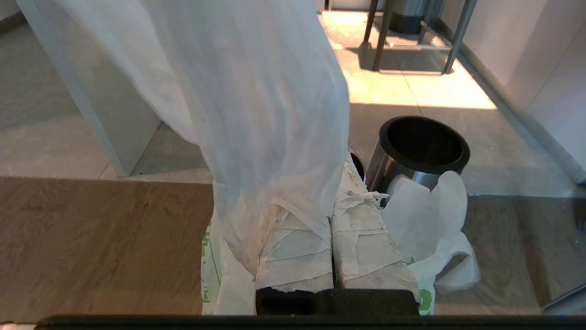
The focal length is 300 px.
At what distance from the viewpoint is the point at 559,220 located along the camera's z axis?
952mm

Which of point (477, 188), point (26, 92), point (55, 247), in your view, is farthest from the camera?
point (26, 92)

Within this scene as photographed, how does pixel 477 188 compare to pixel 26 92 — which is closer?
pixel 477 188

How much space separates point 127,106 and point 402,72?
1.35 metres

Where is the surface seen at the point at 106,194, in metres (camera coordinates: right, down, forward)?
(-0.606, 0.087, 0.951)

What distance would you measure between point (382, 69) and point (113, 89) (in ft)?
4.27

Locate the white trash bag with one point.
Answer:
(256, 92)

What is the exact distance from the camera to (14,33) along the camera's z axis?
1872mm

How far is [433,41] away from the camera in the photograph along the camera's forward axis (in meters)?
1.93

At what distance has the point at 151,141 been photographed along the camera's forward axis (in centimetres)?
113.7

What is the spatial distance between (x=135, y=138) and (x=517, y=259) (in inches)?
49.97

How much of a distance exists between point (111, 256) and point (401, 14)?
81.84 inches

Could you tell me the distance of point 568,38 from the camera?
1.07m

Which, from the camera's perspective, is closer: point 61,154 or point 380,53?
point 61,154

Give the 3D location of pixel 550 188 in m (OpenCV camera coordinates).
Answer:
(0.907, 0.076, 1.039)

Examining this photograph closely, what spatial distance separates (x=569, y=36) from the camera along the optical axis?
1063mm

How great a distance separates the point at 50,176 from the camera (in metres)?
1.00

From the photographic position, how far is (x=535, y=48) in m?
1.20
